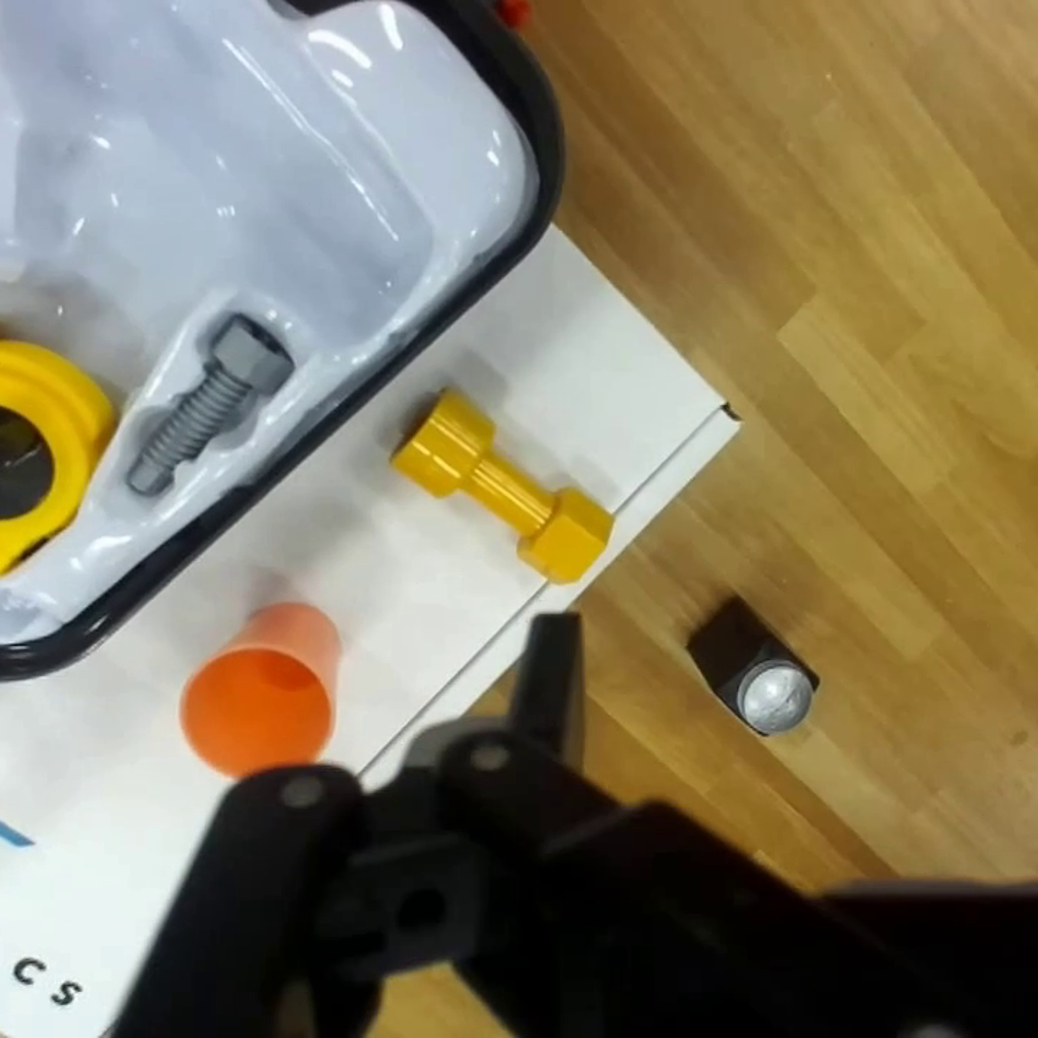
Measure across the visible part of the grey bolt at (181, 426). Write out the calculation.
Real size: about 5.5 cm
Edge pixels: (126, 481), (272, 336)
Size in the image = sqrt((272 - 126)^2 + (481 - 336)^2) = 206 px
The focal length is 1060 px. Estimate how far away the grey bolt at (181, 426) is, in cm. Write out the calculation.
Distance = focal length * real size / size in the image = 1060 * 5.5 / 206 = 28.3 cm
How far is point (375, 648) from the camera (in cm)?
34.8
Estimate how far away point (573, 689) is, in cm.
13.4
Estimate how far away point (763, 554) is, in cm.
49.2
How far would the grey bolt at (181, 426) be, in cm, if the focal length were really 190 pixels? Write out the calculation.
Distance = focal length * real size / size in the image = 190 * 5.5 / 206 = 5.1 cm
